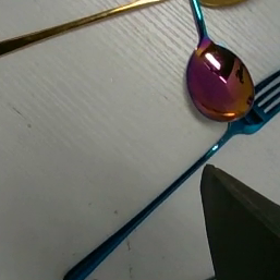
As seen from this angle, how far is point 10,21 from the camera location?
276mm

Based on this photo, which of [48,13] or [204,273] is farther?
[204,273]

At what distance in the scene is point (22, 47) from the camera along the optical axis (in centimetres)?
27.7

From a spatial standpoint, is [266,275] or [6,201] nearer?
[266,275]

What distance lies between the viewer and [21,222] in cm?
29.1

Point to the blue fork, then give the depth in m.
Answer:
(181,176), 0.288 m

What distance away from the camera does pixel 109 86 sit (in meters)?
0.282

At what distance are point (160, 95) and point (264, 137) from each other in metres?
0.074

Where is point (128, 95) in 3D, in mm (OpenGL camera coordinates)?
(-8, 30, -283)

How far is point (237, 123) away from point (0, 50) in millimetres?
164

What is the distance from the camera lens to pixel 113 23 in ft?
0.910

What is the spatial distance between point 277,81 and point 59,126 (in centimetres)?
14.6

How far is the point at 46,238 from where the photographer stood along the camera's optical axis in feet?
0.960

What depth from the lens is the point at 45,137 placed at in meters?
0.285

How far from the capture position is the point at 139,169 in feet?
0.947

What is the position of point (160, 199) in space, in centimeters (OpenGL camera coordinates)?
(1.3, -4.0, -28.9)

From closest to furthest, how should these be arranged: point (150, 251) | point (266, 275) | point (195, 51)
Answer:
point (266, 275), point (195, 51), point (150, 251)

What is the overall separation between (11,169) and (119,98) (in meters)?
0.088
